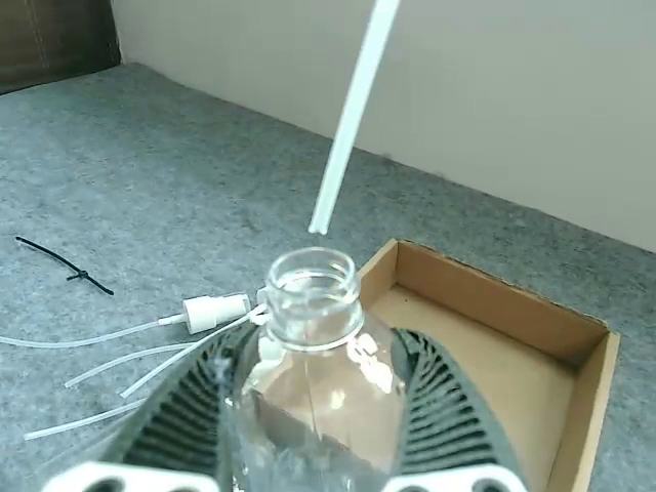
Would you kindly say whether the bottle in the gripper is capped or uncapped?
Uncapped, with an open neck
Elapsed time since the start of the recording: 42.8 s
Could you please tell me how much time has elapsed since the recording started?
The elapsed time since the start of the recording is 42.8 s.
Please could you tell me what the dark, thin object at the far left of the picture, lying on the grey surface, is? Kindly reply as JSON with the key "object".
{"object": "black cable tie or twist tie"}
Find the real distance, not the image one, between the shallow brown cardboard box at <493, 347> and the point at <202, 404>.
26.2 cm.
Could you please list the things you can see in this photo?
There is a clear bottle held by a black and white gripper, an open cardboard box, a white pump top, several thin whitish tubes and a black tie on a grey surface.
